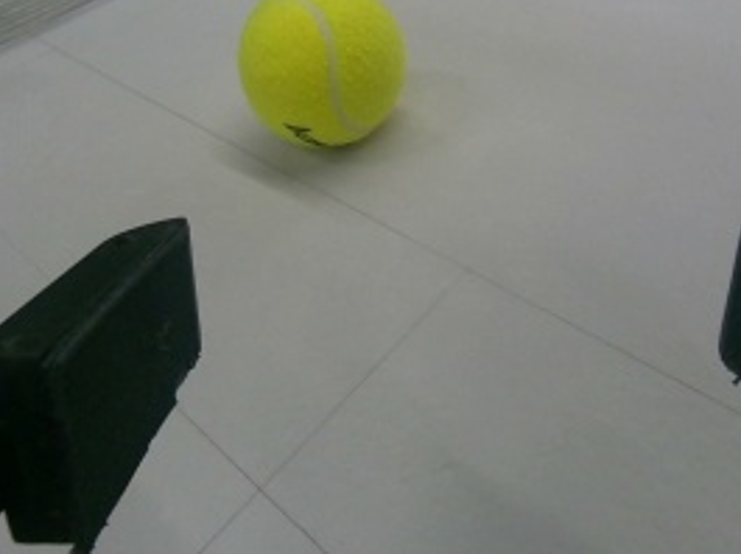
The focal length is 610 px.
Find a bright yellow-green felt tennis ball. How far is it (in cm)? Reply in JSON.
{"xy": [322, 54], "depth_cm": 21.4}
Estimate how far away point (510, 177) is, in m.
0.235
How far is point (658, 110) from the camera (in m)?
0.254
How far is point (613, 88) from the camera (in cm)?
26.8
